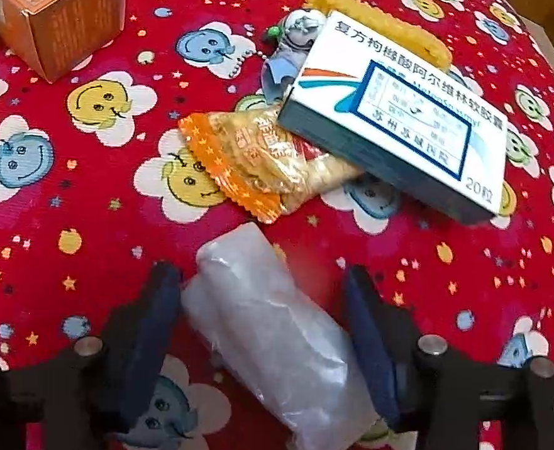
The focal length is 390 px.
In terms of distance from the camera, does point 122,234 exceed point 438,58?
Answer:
no
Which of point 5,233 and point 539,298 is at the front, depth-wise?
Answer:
point 5,233
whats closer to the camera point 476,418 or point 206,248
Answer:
point 476,418
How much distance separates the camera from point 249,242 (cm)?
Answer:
11.0 cm
